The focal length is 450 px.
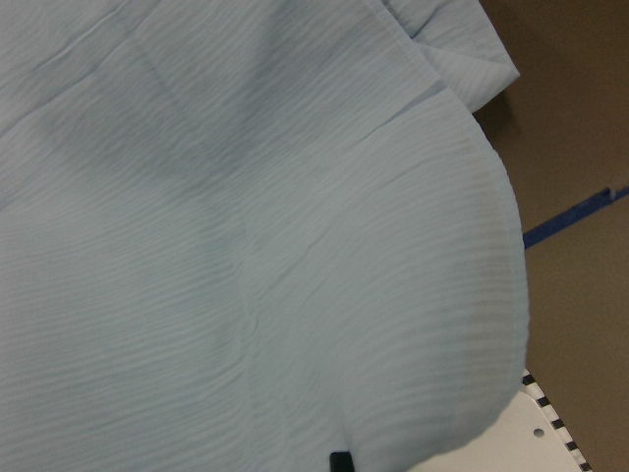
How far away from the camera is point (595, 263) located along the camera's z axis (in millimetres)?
291

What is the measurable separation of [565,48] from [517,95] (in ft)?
0.120

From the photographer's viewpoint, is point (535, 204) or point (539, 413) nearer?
point (535, 204)

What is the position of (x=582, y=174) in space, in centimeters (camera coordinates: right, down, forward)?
(16.5, -3.7, 28.0)

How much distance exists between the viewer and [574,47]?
10.53 inches

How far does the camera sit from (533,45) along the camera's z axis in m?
0.272

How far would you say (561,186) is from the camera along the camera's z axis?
0.284 metres

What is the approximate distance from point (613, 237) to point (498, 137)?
96 millimetres

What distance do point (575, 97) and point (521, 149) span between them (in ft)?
0.137

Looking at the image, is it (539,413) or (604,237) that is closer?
(604,237)

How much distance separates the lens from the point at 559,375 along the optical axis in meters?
0.311

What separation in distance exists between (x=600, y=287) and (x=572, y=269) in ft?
0.069

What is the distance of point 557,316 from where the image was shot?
303mm

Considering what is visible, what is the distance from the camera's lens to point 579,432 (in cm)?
31.6

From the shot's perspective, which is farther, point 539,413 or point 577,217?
point 539,413

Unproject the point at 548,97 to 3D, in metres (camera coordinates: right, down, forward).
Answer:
(0.141, -0.083, 0.275)

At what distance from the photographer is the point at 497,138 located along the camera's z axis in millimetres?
284

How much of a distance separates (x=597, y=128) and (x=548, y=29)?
0.066 metres

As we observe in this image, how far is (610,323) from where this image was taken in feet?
0.973

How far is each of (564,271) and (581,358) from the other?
0.204 ft

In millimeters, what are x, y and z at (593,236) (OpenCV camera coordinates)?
(176, 1, 287)
